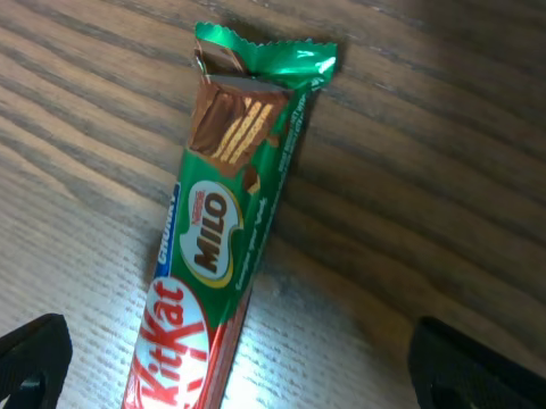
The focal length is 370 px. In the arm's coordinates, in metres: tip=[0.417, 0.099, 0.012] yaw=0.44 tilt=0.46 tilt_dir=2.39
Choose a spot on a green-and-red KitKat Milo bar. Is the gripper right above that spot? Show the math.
Green-and-red KitKat Milo bar: pixel (226, 227)
Going straight down, the gripper lands at: (236, 327)
Error right in the image ≈ -0.002 m
Error up in the image ≈ 0.028 m
Image right, in the arm's axes = (cos(yaw), sin(yaw)) = (cos(0.44), sin(0.44)) = (0.905, 0.426)
Image up, in the arm's axes = (-sin(yaw), cos(yaw)) = (-0.426, 0.905)
Move = error right · image right + error up · image up = -0.002 · (0.905, 0.426) + 0.028 · (-0.426, 0.905) = (-0.014, 0.024) m
Goal = tip + move = (0.417, 0.099) + (-0.014, 0.024) = (0.403, 0.123) m
Distance to move = √((-0.014)² + 0.024²) = 0.028 m
Lined up (within 0.02 m)? 0.028 ≥ 0.02, so no
